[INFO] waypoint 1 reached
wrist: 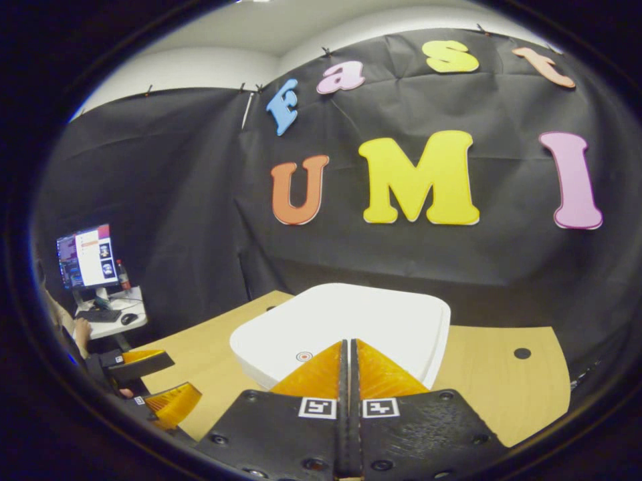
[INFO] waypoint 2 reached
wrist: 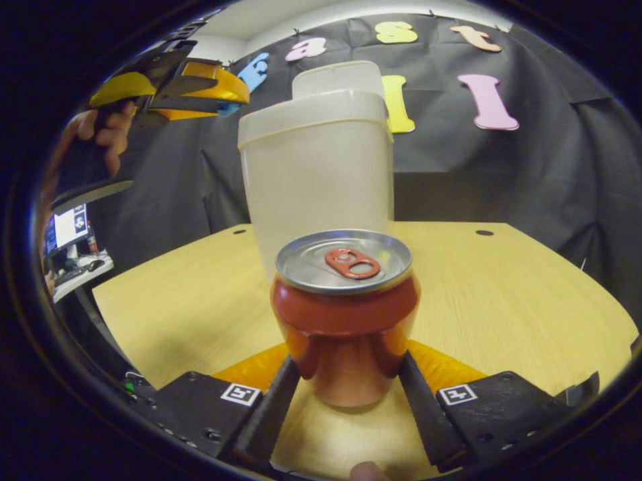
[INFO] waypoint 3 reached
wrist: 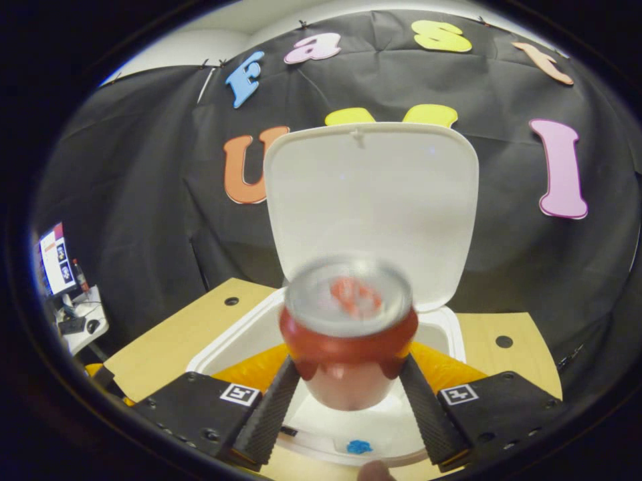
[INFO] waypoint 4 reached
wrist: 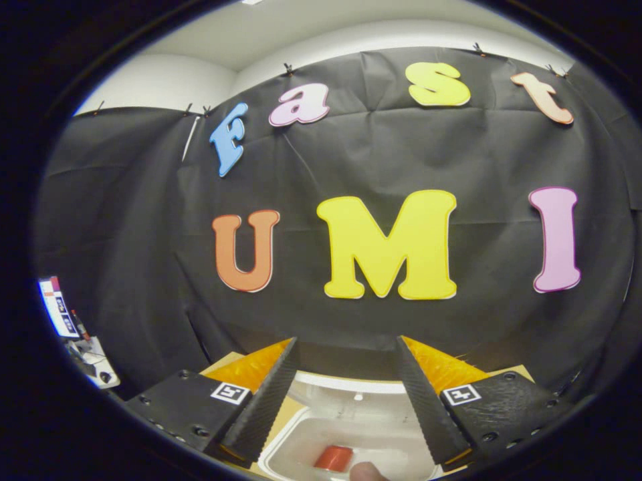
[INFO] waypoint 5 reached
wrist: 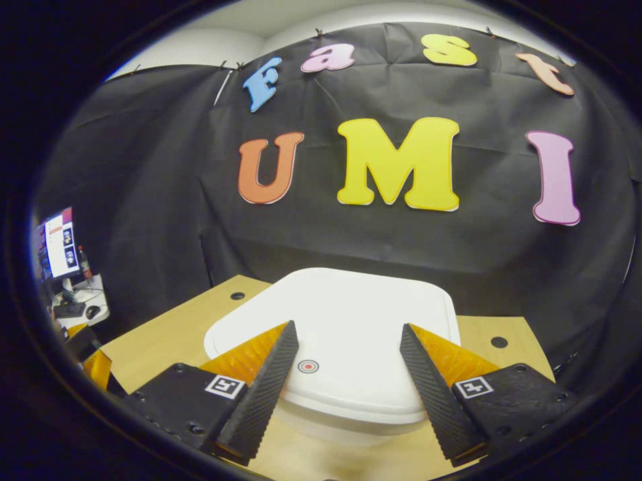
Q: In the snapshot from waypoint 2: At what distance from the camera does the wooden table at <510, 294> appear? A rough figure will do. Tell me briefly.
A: 208mm or so.
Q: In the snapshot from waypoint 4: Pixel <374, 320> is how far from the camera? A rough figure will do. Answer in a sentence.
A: The camera is 516mm from pixel <374, 320>.
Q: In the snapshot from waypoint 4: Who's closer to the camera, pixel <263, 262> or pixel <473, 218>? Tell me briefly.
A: Going with pixel <473, 218>.
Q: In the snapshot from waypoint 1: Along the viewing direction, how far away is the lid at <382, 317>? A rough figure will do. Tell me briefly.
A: 199mm from the camera.
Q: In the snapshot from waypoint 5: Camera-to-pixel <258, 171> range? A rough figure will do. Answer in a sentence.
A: Pixel <258, 171> sits about 756mm away.
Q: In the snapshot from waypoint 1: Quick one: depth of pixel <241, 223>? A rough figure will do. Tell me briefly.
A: Depth: 1078mm.
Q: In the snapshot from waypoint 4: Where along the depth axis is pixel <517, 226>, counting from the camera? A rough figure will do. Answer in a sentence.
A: The depth is 341mm.
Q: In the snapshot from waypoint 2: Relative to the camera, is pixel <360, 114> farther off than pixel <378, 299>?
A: yes
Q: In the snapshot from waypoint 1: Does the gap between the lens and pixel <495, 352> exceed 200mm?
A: yes
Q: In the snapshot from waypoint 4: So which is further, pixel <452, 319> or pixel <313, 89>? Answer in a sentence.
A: It's pixel <313, 89>.
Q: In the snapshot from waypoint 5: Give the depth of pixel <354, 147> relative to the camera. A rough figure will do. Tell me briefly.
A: About 564mm.
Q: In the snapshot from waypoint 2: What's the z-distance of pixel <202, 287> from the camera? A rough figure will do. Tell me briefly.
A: About 377mm from the camera.
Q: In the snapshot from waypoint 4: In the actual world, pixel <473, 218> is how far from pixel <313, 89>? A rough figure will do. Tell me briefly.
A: Approximately 695mm.
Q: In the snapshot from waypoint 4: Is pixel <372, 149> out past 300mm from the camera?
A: yes
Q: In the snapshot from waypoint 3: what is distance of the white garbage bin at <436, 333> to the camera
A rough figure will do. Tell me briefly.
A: Roughly 160mm from the viewpoint.
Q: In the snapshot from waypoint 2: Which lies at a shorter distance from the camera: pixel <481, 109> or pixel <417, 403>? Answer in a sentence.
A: Pixel <417, 403> is closer.
